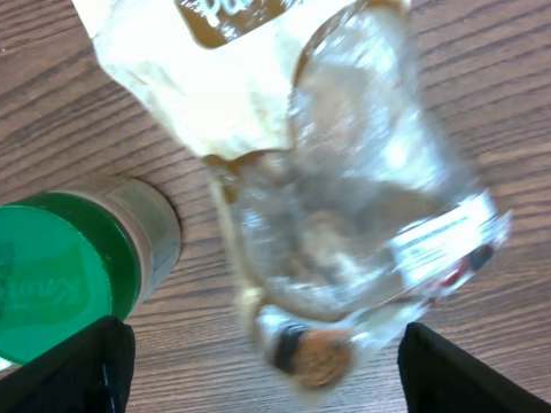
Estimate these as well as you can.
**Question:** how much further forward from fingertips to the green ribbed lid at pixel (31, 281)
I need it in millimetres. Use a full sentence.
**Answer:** The axial distance from the jaws to the green ribbed lid at pixel (31, 281) is 41 millimetres.

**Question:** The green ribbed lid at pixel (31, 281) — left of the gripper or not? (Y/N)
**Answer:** Y

